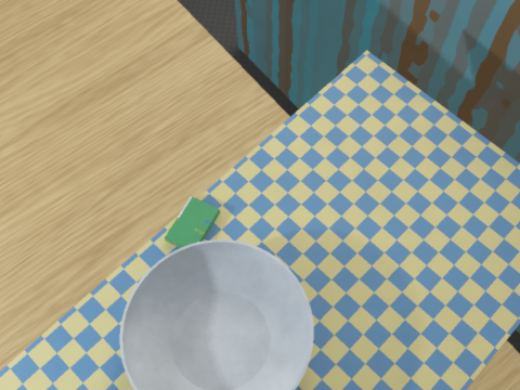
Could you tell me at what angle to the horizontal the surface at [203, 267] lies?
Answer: ~41 deg
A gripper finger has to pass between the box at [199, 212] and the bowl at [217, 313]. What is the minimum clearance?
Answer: ~2.0 centimetres
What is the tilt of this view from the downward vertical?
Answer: ~26 deg
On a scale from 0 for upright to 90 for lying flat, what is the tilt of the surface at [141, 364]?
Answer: ~43 deg
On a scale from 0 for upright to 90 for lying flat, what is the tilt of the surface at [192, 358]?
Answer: ~90 deg
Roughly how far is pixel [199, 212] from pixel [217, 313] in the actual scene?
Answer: ~10.7 centimetres
